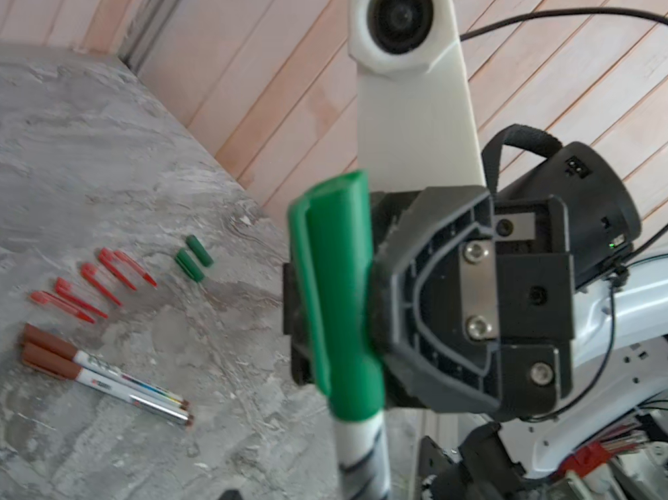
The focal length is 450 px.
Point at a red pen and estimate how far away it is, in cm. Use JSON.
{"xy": [61, 284], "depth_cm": 38.9}
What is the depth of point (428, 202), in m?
0.125
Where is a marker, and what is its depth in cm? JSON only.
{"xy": [39, 358], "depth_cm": 33.2}
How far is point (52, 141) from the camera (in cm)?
49.9
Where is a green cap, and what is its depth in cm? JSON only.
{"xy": [330, 218], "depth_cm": 7.8}
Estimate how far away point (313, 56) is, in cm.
74.7
